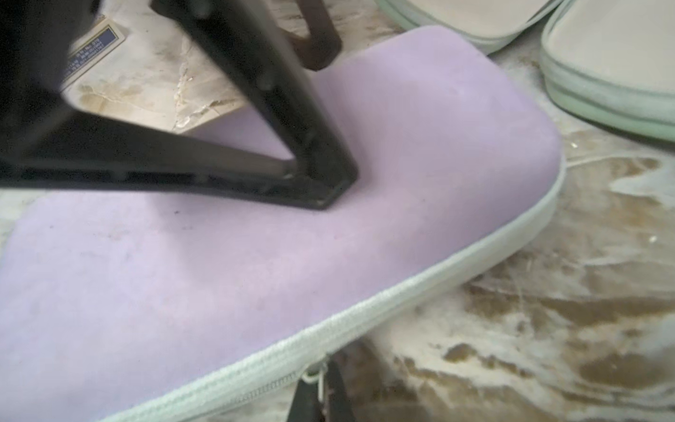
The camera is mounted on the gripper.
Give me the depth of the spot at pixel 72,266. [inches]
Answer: It's about 3.6 in away.
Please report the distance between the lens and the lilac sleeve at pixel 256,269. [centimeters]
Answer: It's about 8.1 cm away.
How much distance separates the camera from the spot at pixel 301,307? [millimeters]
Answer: It's roughly 78 mm from the lens.
